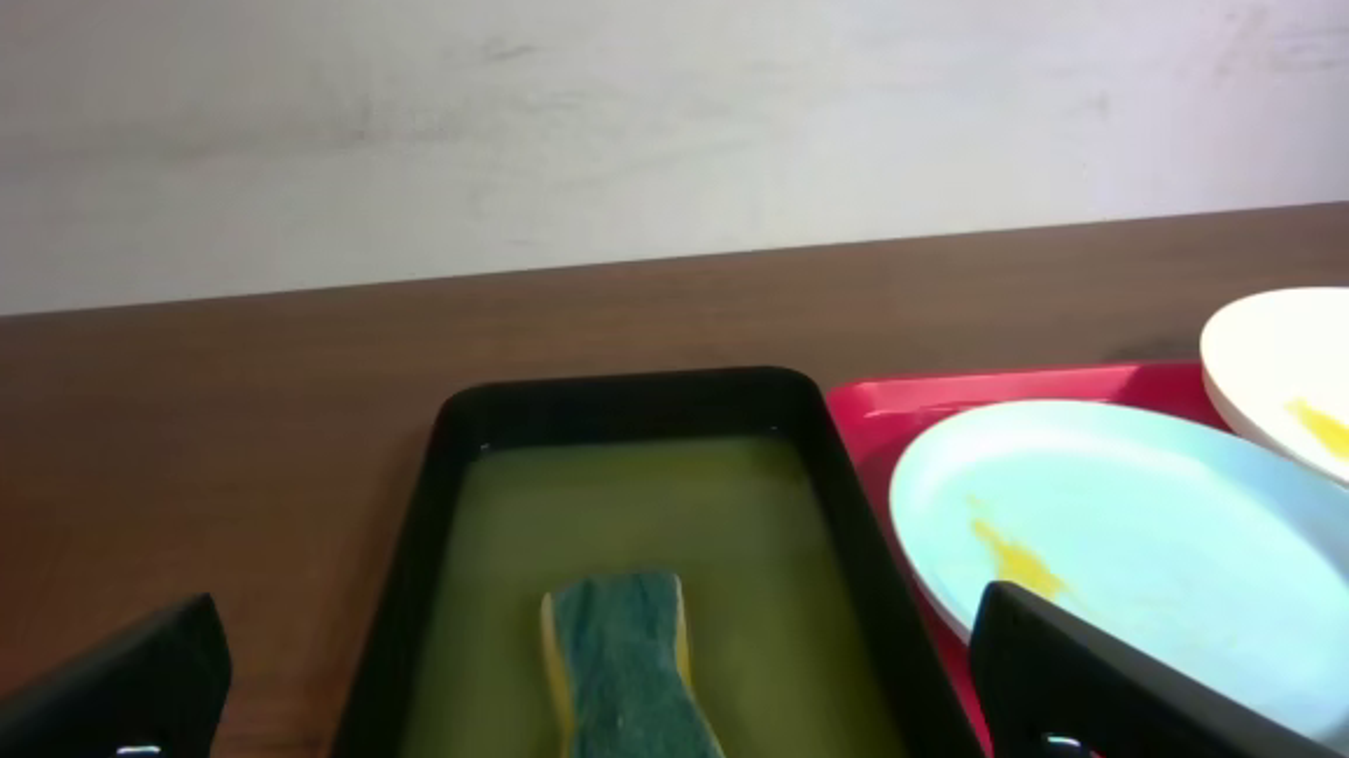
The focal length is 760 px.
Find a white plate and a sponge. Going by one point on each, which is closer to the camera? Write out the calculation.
White plate: pixel (1273, 346), depth ≈ 40.2 cm
Sponge: pixel (635, 731), depth ≈ 23.3 cm
Comparison: 23.3 < 40.2
Closer to the camera: sponge
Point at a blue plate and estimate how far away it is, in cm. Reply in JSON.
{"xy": [1112, 507], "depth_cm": 33.6}
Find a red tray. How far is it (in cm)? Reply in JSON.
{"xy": [885, 409], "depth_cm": 41.1}
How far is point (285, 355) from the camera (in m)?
0.533
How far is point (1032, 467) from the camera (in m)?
0.361
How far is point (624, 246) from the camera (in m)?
0.625
